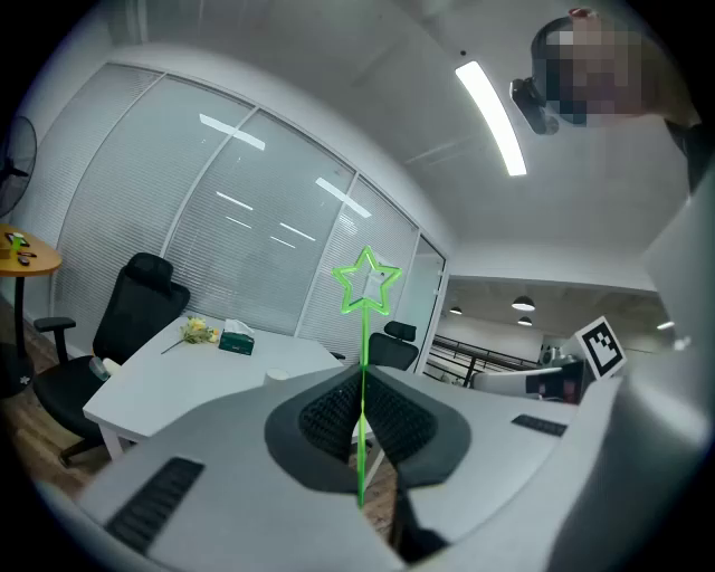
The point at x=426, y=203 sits 2216 mm from the camera.
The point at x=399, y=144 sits 1821 mm from the camera.
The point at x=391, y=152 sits 1763 mm from the camera.
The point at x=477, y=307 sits 5075 mm from the camera.
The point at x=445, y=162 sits 1829 mm from the camera.
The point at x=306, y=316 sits 1324 mm from the camera.
